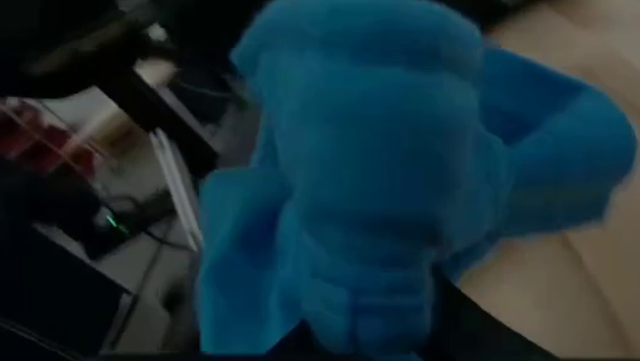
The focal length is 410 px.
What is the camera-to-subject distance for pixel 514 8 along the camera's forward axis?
42.0cm

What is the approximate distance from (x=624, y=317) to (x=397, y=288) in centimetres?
17.4

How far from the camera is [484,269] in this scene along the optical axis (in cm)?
23.7

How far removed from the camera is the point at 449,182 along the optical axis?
0.060 metres

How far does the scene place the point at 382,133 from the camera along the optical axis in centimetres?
5.8

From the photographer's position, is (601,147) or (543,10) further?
(543,10)

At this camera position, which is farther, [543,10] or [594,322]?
[543,10]

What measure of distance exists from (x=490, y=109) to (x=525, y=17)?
0.370 meters

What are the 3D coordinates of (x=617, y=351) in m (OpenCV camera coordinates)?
(0.130, 0.074, 0.167)

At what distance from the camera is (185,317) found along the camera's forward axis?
1.279ft

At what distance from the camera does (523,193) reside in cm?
9.3

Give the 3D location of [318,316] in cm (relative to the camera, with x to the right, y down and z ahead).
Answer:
(0.0, 2.2, 6.5)

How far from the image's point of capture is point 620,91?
0.266 meters

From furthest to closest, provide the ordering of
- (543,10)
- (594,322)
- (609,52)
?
(543,10), (609,52), (594,322)

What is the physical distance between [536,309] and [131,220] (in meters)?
0.565

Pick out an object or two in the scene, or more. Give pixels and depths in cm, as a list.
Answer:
- blue garment [378,314]: 6.3 cm

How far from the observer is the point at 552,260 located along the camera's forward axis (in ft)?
0.704

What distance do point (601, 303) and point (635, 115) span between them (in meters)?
0.133
